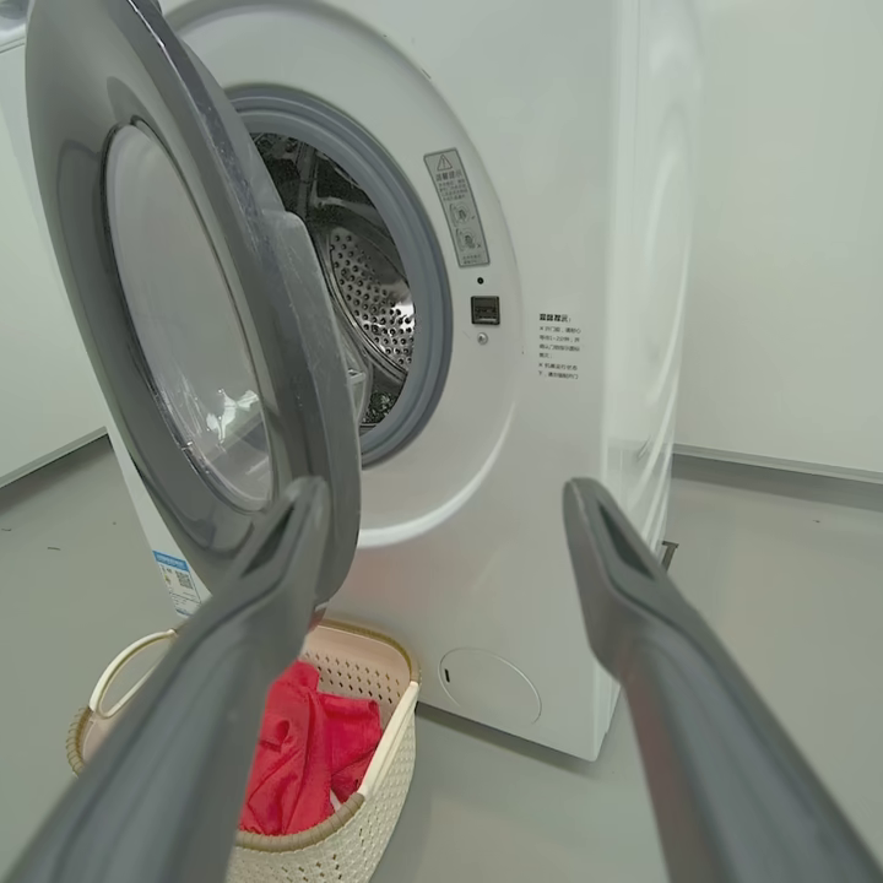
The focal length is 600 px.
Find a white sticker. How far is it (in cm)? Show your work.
Pixel: (561, 359)
Opposite edges: (560, 313), (560, 379)
Size in pixels = 379 - 313 = 66 px
Real size: about 4.3 cm
Depth = focal length * real size / size in pixels = 600 * 4.3 / 66 = 39.1 cm
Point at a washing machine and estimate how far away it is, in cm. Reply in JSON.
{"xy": [369, 182], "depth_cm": 40.8}
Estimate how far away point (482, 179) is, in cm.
38.8
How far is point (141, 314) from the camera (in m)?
0.540
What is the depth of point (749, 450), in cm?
91.0
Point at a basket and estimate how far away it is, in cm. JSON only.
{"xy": [369, 670], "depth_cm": 59.3}
